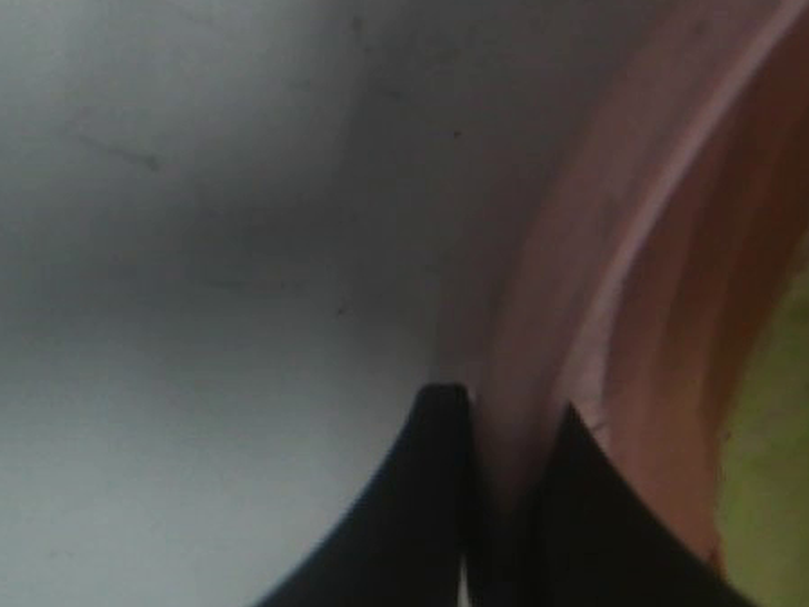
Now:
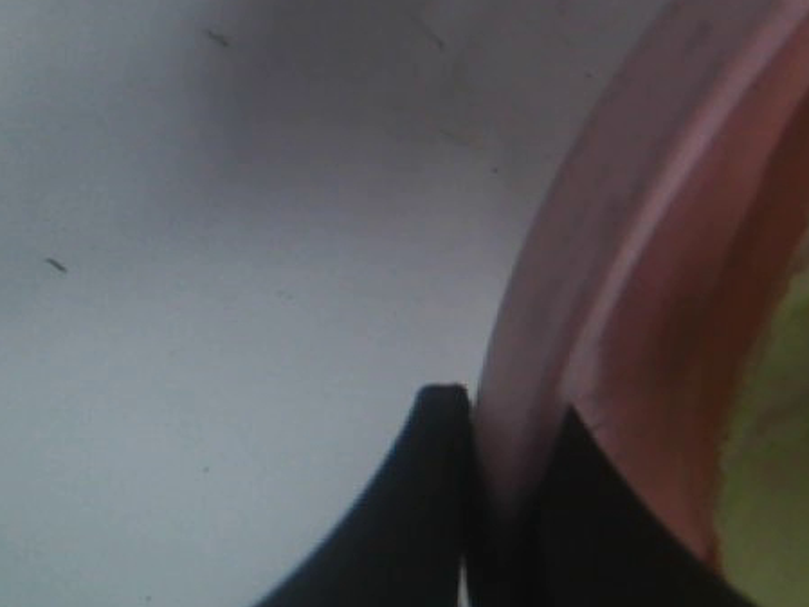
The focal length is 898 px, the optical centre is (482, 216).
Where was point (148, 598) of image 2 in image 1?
out of view
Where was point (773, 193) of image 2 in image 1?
moved
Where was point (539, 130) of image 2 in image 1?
[382, 230]
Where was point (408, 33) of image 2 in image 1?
[60, 155]
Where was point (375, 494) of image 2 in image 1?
on the gripper
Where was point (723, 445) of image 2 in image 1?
moved
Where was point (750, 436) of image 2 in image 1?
moved
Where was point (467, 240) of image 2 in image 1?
[319, 410]
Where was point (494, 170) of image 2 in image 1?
[324, 306]
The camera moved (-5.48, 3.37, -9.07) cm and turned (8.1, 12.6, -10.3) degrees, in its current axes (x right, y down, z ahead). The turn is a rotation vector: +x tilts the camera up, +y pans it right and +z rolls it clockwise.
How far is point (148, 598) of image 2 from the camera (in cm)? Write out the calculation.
Match in image 1: out of view, so can't triangulate
Depth ≈ 21.4 cm
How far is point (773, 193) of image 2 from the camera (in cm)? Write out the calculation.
Match in image 1: it moved, so can't triangulate
Depth ≈ 10.5 cm
